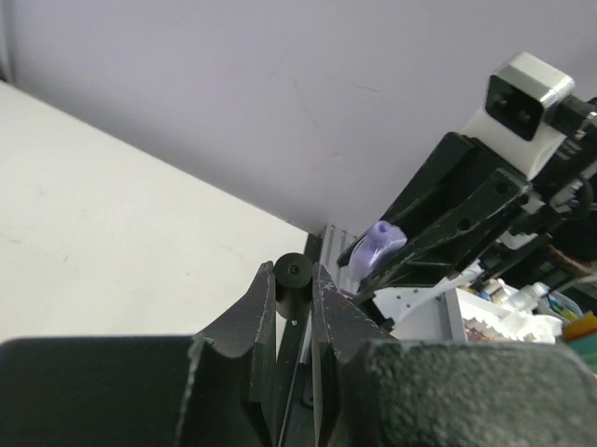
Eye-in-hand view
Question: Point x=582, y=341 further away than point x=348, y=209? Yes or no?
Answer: yes

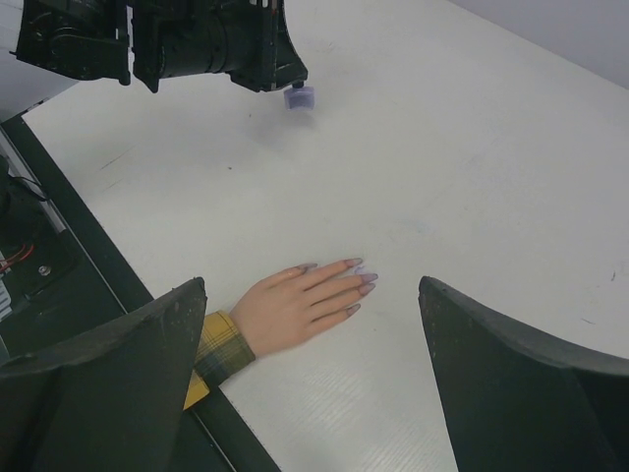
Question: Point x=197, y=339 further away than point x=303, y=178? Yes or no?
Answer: no

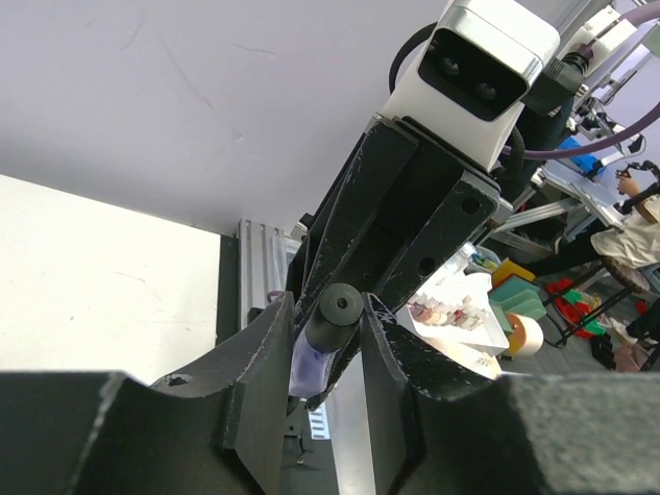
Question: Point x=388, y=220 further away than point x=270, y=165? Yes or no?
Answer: no

